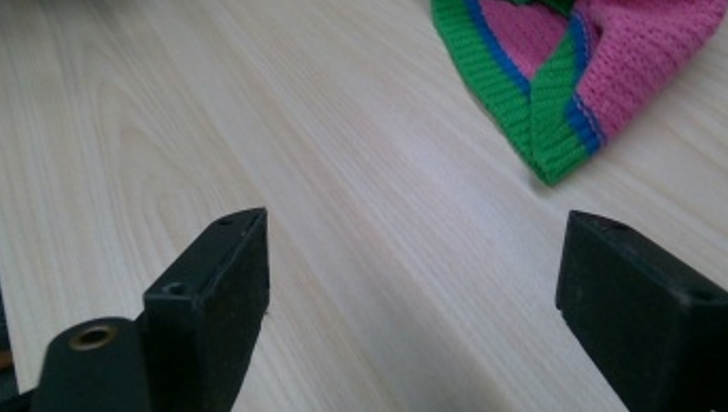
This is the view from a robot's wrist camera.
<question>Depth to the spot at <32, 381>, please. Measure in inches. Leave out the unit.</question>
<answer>6.4</answer>
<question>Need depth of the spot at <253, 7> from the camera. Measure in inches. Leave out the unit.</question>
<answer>10.4</answer>
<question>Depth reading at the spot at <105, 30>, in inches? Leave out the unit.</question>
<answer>10.8</answer>
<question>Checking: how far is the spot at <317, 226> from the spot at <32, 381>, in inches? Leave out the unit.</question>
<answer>4.5</answer>
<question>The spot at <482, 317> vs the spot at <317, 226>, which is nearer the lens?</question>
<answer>spot at <482, 317></answer>
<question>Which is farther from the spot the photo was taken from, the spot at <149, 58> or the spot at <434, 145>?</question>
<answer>spot at <149, 58></answer>
